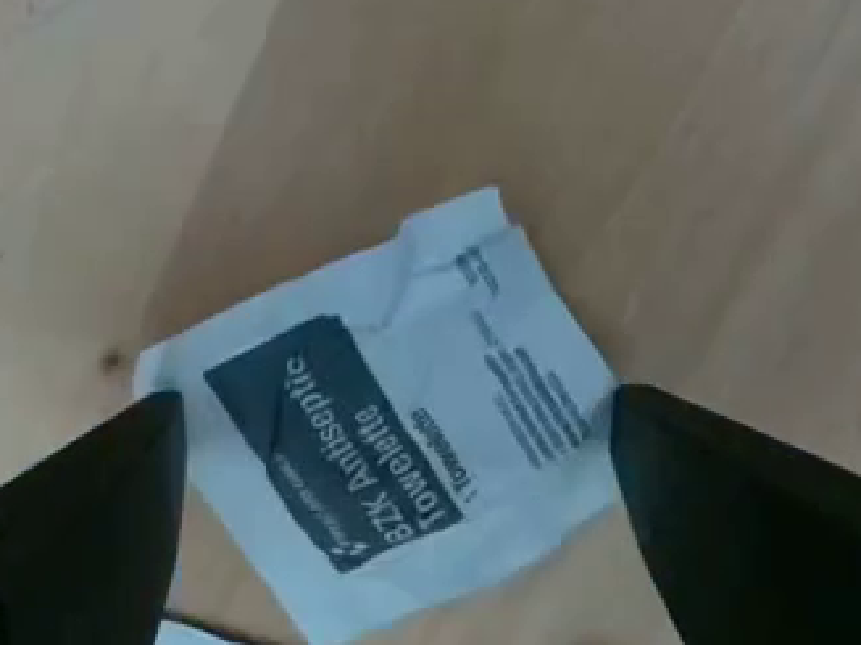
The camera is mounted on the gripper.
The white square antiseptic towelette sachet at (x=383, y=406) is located 0.4 centimeters from the end effector's fingertips.
